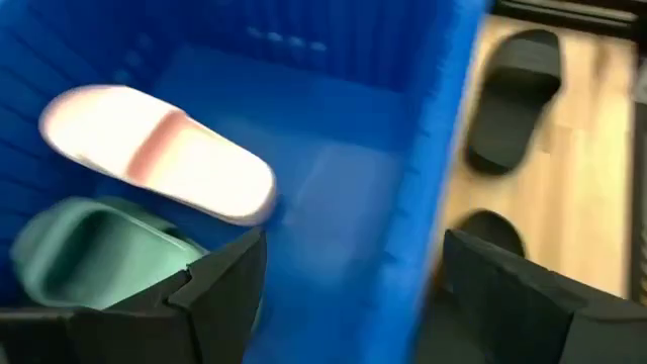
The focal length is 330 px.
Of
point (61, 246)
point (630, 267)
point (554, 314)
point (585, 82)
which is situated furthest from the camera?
point (585, 82)

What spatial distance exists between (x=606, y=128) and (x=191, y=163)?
53.8cm

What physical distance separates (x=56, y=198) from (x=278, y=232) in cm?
27.8

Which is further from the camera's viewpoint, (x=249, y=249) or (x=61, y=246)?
(x=61, y=246)

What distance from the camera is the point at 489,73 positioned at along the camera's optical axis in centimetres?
43.4

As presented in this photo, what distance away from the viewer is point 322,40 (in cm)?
42.4

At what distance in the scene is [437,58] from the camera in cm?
28.0

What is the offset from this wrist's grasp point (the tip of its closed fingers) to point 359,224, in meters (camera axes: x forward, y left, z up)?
(0.302, -0.031, -0.031)

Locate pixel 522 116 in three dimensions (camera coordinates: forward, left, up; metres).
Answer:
(0.425, -0.256, 0.090)

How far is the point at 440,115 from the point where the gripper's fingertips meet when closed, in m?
0.163

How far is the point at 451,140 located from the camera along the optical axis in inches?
9.10

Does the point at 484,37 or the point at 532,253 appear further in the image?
the point at 484,37

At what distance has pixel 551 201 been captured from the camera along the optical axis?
41.2 centimetres

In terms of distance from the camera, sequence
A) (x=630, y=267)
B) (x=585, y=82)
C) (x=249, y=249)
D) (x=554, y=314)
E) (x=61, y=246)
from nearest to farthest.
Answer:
(x=554, y=314) < (x=249, y=249) < (x=61, y=246) < (x=630, y=267) < (x=585, y=82)

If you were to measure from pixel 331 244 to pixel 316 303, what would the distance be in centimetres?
7.2

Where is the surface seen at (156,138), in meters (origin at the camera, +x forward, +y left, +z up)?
(0.350, 0.183, 0.051)

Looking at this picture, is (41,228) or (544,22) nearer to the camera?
(41,228)

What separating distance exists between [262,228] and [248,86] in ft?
0.716

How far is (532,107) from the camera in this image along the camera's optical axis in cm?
42.8

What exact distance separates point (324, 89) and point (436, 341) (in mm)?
353

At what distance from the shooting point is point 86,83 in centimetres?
39.9

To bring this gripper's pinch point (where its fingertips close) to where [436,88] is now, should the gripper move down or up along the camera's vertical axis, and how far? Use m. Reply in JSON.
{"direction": "up", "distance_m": 0.094}

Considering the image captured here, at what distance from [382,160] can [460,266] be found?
351 mm

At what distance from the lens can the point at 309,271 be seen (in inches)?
15.58

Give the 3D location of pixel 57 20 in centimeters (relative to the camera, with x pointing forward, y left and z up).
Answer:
(34.8, 29.0, 17.7)

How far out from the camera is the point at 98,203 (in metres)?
0.327

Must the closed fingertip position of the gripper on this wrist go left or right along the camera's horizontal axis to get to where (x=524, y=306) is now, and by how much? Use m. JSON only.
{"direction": "right", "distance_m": 0.032}
